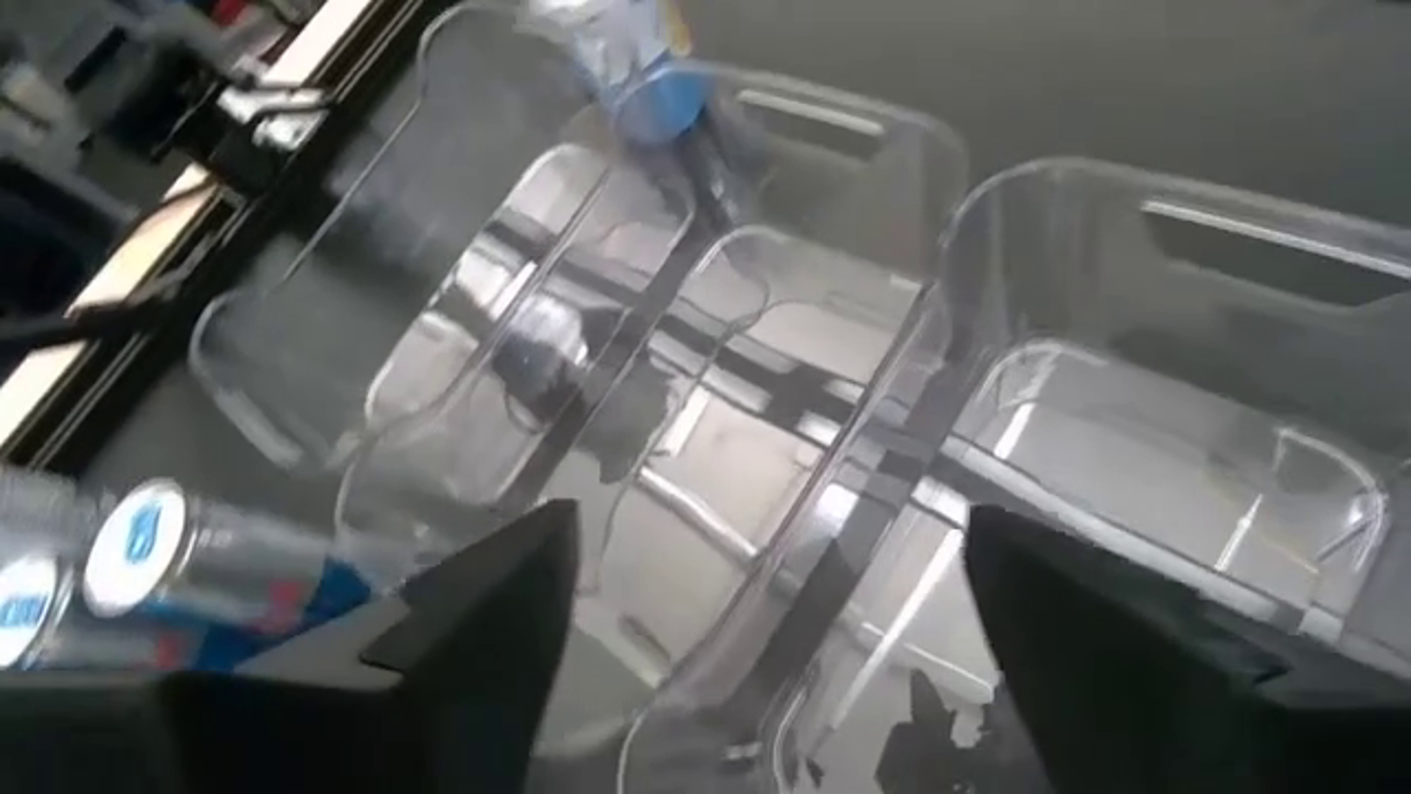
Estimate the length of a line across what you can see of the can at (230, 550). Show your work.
True size ≈ 5.1 cm
Edge pixels: (220, 625), (237, 507)
Apparent size = √((237 - 220)² + (625 - 507)²) = 119 px
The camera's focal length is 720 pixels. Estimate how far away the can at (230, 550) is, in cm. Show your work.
Distance = focal length × true size / apparent size = 720 × 5.1 / 119 = 30.9 cm
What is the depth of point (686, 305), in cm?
40.7
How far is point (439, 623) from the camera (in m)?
0.067
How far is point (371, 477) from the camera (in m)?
0.323
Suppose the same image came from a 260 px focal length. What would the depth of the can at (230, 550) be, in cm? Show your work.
Distance = focal length × true size / apparent size = 260 × 5.1 / 119 = 11.1 cm
